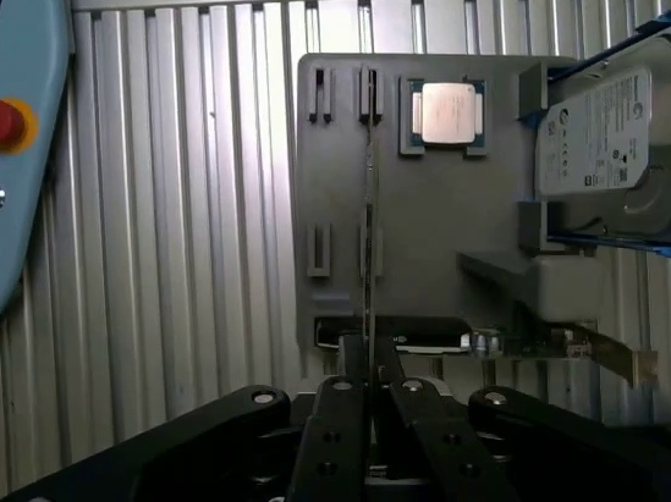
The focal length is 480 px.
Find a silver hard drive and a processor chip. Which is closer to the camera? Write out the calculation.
Silver hard drive: at (605, 143), depth ≈ 25.8 cm
Processor chip: at (449, 112), depth ≈ 33.3 cm
Comparison: 25.8 < 33.3
Closer: silver hard drive
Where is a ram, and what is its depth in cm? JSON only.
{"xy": [367, 222], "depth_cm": 33.8}
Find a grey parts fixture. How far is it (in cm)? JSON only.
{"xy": [429, 235], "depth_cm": 34.6}
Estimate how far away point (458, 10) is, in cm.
35.5
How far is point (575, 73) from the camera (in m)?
0.288
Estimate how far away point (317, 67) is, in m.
0.329
